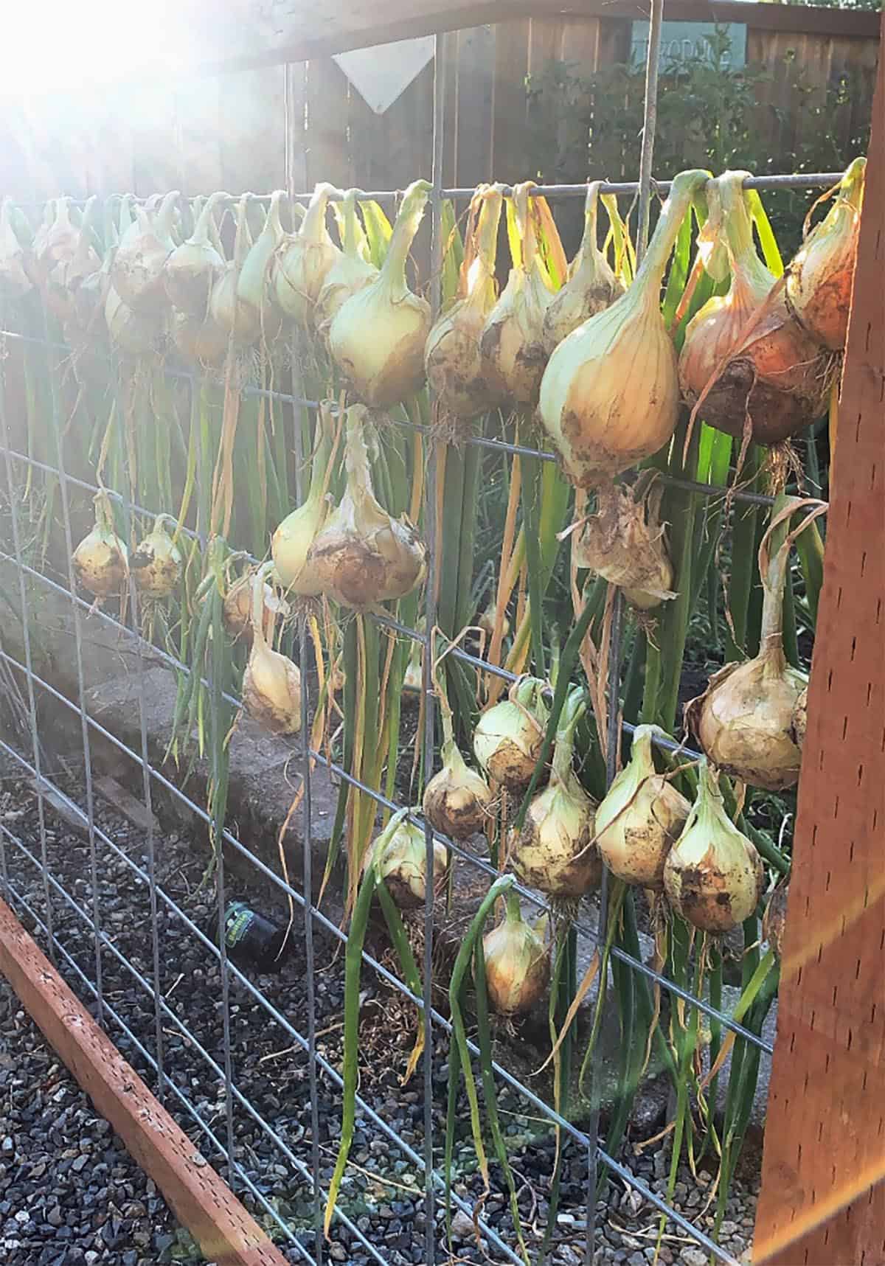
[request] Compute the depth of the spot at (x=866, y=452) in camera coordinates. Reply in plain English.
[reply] Around 94.4 centimeters.
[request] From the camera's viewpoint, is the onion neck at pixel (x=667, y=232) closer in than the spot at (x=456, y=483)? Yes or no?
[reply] Yes.
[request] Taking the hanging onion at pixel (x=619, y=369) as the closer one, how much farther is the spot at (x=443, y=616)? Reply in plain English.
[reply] 20.1 centimeters more distance.
